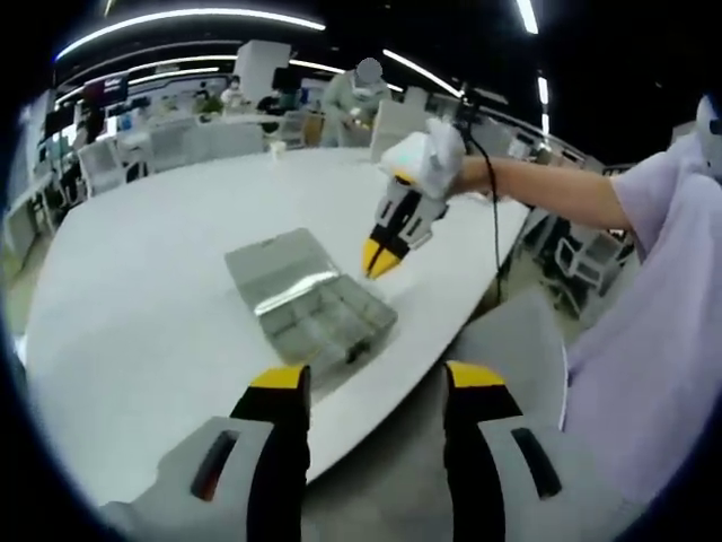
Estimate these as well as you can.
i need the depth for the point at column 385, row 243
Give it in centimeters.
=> 30.0 cm
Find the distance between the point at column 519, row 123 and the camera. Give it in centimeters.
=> 412.9 cm
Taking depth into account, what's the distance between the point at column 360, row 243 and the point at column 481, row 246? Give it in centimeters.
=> 39.6 cm
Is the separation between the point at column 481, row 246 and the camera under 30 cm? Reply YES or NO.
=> NO
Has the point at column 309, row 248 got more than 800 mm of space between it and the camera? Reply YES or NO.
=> NO
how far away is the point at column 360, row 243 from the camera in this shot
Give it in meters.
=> 0.562 m
